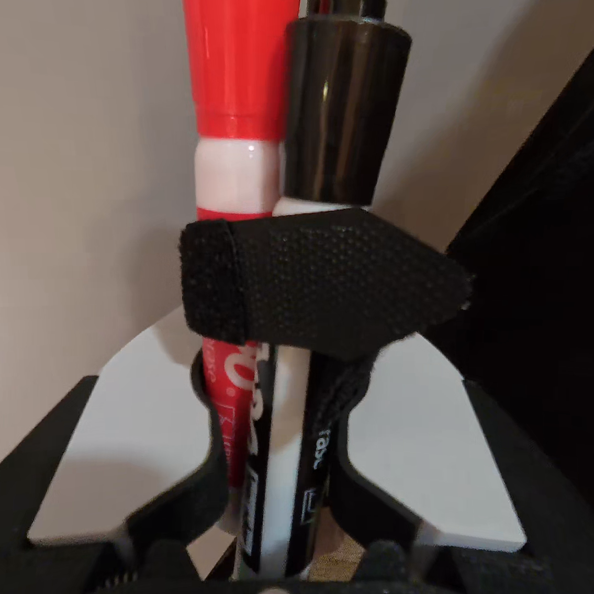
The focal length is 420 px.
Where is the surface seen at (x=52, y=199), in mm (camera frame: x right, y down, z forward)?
(-70, -27, 121)

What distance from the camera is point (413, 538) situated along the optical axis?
0.204ft

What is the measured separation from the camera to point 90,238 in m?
0.128

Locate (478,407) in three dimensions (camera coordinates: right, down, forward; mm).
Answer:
(36, 23, 85)

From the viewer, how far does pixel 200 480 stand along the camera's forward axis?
0.223 feet

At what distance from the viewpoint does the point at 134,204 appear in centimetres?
12.7

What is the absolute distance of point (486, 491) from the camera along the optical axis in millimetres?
68

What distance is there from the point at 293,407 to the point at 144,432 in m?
0.029

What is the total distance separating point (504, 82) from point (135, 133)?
0.379 feet

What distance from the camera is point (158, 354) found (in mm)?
98

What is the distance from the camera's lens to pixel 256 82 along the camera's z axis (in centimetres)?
6.7

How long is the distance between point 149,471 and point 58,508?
0.014 metres

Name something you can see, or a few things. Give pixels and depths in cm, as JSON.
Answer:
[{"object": "black-capped marker", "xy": [346, 109], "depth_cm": 6.0}, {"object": "red-capped marker", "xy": [237, 44], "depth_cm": 6.5}, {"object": "black hook-and-loop strap", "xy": [313, 283], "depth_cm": 6.5}]

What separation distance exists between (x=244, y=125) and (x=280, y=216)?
1.6 centimetres

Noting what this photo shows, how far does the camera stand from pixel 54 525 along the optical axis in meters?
0.060
